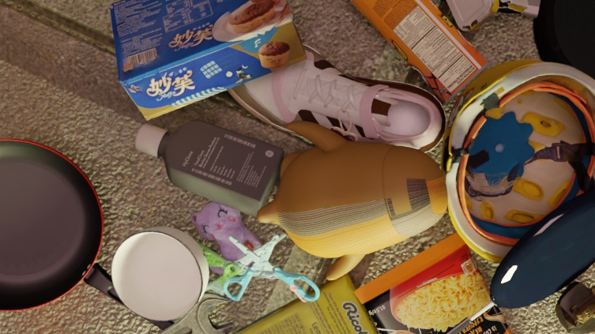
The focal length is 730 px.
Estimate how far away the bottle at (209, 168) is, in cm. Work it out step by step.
Edge pixels: (136, 135), (276, 185)
Real size ≈ 18.4 cm
Size in pixels = √((276 − 136)² + (185 − 135)²) = 149 px
Depth = focal length × real size ÷ size in pixels = 730 × 18.4 ÷ 149 = 90.1 cm
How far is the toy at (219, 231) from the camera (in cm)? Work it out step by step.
Edge pixels: (206, 204), (243, 256)
Real size ≈ 8.1 cm
Size in pixels = √((243 − 206)² + (256 − 204)²) = 64 px
Depth = focal length × real size ÷ size in pixels = 730 × 8.1 ÷ 64 = 92.4 cm
